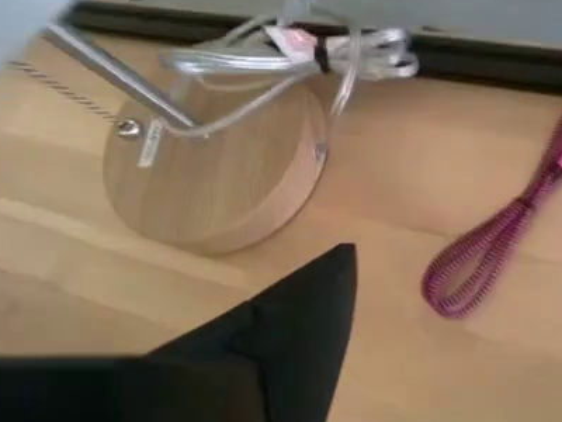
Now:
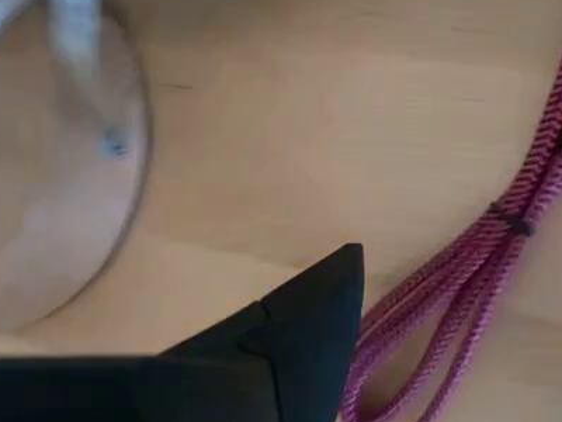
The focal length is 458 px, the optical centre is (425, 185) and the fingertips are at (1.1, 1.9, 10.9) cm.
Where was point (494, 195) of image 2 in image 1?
[515, 194]
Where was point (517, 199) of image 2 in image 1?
[528, 194]
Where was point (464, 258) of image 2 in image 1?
[498, 222]
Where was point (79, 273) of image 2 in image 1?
[279, 222]
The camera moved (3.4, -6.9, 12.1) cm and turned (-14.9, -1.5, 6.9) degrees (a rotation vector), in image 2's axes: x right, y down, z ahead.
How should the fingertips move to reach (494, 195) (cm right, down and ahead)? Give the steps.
In image 1: (515, 194)
Lens distortion: small
Corrected for the turn = (515, 194) rotated by (14.9, 1.5, -6.9) degrees = (524, 60)
Parallax in y = 60 - 195 = -135 px
Pixels from centre = 60 - 185 = -125 px
Depth = (focal length * move down - pixels from centre * move ahead) / parallax = (458 * (-6.9) - (-125) * 12.1) / (-135) = (-3160.2 - (-1512.5)) / (-135) = -1647.7 / (-135) = 12.2 cm
Right of the camera = (x - centre x) * depth / focal length = (494 - 425) * 12.2 / 458 = 1.8 cm
Down from the camera = (y - centre y) * depth / focal length = (195 - 185) * 12.2 / 458 = 0.3 cm
From the fingertips = (right, down, depth) - fingertips = (1.8, 0.3, 12.2) - (1.1, 1.9, 10.9) = (0.7, -1.6, 1.3) cm
Between the fingers? no
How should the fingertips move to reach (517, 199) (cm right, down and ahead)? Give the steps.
In image 1: (528, 194)
Lens distortion: small
Corrected for the turn = (528, 194) rotated by (14.9, 1.5, -6.9) degrees = (537, 59)
Parallax in y = 59 - 199 = -140 px
Pixels from centre = 59 - 185 = -126 px
Depth = (focal length * move down - pixels from centre * move ahead) / parallax = (458 * (-6.9) - (-126) * 12.1) / (-140) = (-3160.2 - (-1524.6)) / (-140) = -1635.6 / (-140) = 11.7 cm
Right of the camera = (x - centre x) * depth / focal length = (517 - 425) * 11.7 / 458 = 2.4 cm
Down from the camera = (y - centre y) * depth / focal length = (199 - 185) * 11.7 / 458 = 0.4 cm
From the fingertips = (right, down, depth) - fingertips = (2.4, 0.4, 11.7) - (1.1, 1.9, 10.9) = (1.3, -1.5, 0.8) cm
Between the fingers? maybe
